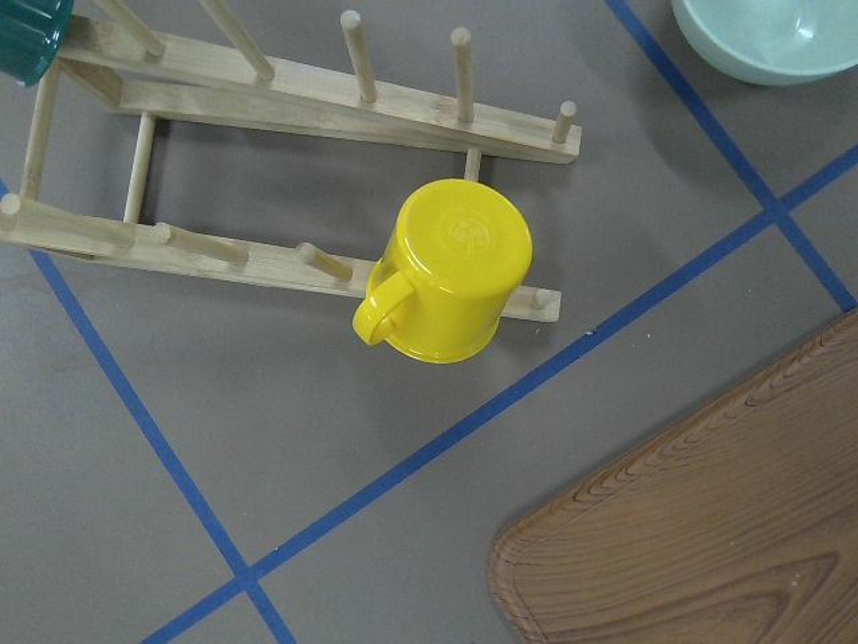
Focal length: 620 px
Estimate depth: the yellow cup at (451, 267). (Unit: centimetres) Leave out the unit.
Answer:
28
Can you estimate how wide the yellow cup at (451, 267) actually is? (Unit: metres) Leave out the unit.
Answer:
0.06
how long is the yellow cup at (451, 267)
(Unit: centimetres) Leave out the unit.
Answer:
9
